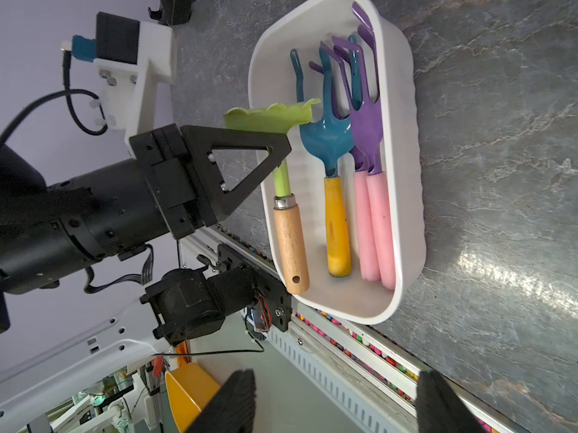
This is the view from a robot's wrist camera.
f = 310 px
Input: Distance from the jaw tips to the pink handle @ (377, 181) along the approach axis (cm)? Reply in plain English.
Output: Projected onto the approach axis, the distance from the fingertips to the pink handle @ (377, 181) comes to 18.9cm.
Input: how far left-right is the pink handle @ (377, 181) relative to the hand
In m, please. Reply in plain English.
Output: Lining my fingers up with the pink handle @ (377, 181) takes a sideways move of 0.037m to the right.
